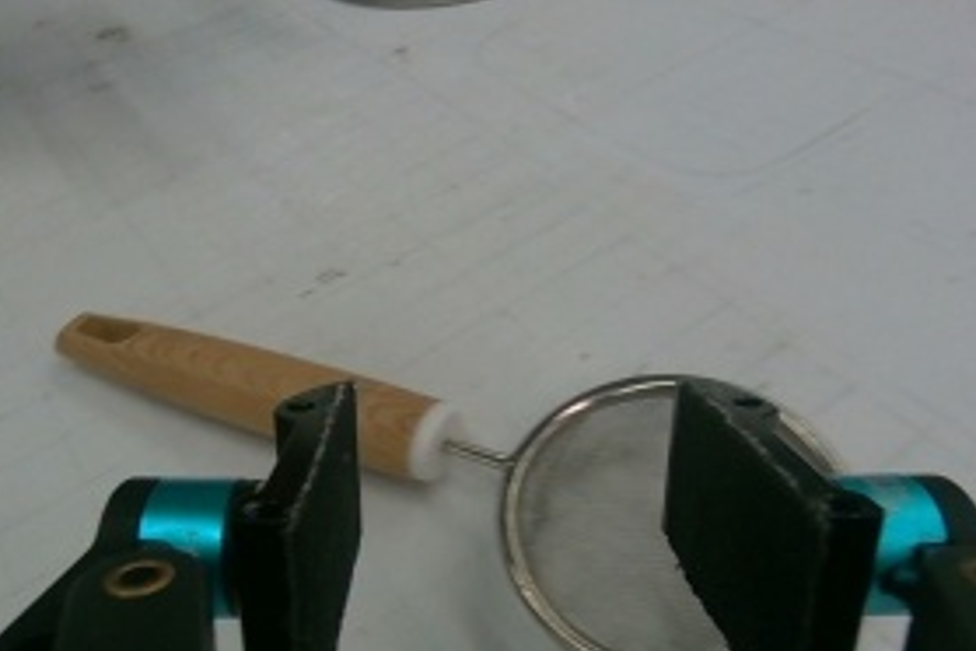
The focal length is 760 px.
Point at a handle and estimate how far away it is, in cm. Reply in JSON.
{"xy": [222, 379], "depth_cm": 18.7}
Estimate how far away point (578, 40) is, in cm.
31.0
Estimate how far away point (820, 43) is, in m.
0.283
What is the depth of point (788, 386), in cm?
18.2
